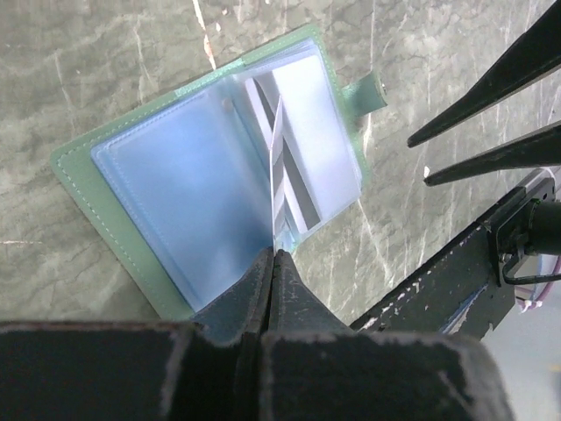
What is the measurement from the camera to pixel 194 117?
0.560 ft

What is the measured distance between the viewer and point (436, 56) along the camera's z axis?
310 mm

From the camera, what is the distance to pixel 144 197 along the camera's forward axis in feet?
0.522

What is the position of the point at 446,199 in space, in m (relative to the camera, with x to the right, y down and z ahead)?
(0.148, -0.010, 0.331)

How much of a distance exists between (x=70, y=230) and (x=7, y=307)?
3.4cm

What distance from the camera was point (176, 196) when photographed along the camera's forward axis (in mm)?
167

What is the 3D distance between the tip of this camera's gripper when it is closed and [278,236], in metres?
0.050

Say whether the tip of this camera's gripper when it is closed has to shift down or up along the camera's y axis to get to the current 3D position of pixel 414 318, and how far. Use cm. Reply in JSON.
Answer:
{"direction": "down", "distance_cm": 7.0}

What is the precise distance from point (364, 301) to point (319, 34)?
7.00 inches

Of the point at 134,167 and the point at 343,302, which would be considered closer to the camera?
the point at 134,167

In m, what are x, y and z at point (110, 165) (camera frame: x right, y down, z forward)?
(-0.067, -0.018, 0.151)

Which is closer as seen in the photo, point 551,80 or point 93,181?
point 93,181

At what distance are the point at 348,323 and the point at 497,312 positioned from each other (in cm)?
24.7

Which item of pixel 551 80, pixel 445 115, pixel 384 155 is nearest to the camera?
pixel 445 115

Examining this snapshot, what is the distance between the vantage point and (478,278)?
376mm

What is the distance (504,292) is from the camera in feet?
1.357

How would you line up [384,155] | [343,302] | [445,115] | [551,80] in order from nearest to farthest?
1. [445,115]
2. [343,302]
3. [384,155]
4. [551,80]

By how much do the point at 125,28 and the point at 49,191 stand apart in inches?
2.88

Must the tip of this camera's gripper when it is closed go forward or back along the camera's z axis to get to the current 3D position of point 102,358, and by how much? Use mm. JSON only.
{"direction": "back", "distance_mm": 117}

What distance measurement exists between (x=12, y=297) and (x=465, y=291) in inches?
14.16

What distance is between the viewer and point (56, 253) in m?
0.146

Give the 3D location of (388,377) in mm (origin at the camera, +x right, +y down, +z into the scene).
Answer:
(9, 14, 31)

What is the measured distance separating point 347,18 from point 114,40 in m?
0.150

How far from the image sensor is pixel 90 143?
0.496 feet

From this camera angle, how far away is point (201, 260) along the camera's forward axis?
0.177 meters

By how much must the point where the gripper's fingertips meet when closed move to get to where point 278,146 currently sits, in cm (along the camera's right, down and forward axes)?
(0.0, -5.1, 4.5)

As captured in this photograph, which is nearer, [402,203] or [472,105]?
[472,105]
